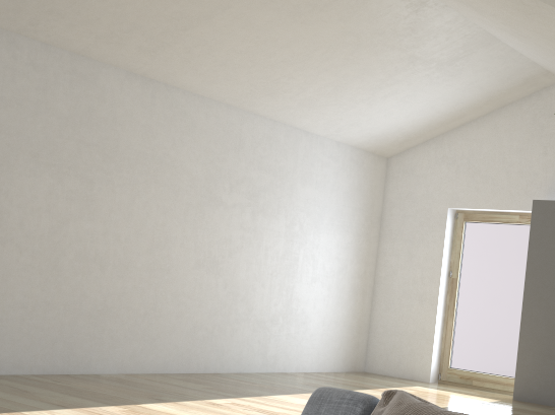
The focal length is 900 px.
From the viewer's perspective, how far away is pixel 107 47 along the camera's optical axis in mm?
8094

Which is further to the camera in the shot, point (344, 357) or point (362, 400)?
point (344, 357)

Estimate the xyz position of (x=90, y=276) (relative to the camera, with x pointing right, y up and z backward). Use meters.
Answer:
(-1.64, -0.62, -8.29)

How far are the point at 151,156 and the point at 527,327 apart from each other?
14.4 ft

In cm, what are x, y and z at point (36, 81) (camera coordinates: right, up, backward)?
(-197, 104, -785)

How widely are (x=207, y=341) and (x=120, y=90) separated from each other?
268 cm

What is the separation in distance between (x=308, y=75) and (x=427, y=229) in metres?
2.95

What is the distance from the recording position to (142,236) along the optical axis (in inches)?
343

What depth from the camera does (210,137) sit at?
9317 millimetres

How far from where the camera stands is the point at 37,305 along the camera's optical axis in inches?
311

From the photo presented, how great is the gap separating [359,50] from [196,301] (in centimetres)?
298

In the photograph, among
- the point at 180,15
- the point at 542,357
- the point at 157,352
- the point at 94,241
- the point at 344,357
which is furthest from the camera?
the point at 344,357

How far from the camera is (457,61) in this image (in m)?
9.31

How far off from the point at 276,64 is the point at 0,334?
11.5 feet

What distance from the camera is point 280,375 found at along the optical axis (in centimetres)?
981

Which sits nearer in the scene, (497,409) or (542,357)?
(497,409)

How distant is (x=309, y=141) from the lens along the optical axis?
10458 millimetres

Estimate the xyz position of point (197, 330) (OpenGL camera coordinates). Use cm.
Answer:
(-80, -125, -925)

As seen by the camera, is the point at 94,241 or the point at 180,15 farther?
the point at 94,241

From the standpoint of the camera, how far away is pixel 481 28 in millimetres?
8716

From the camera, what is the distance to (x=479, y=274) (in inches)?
423

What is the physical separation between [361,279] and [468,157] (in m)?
2.02

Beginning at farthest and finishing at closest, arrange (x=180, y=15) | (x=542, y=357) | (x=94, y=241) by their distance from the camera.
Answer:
(x=542, y=357), (x=94, y=241), (x=180, y=15)
